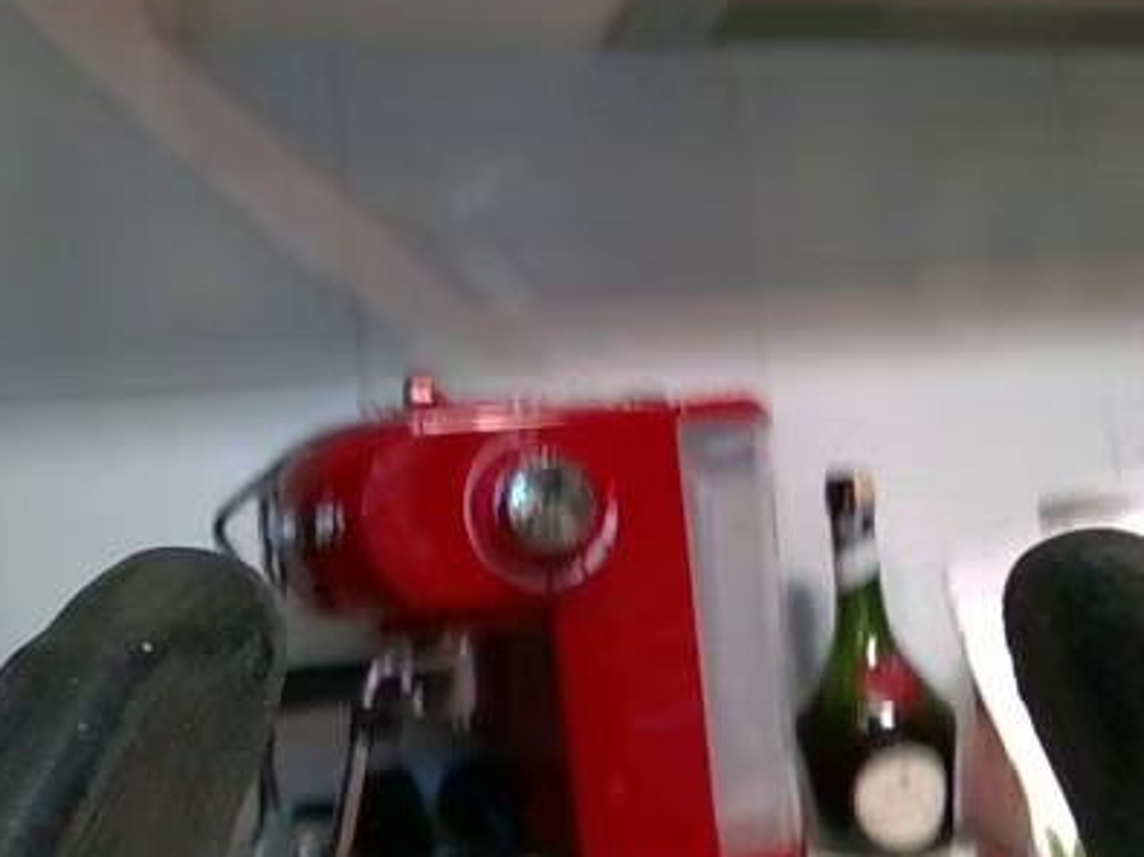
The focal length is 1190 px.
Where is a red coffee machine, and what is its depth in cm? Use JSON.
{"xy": [577, 554], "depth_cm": 56.7}
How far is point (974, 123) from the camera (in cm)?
91.8
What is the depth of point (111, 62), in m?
0.77
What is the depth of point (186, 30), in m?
0.77
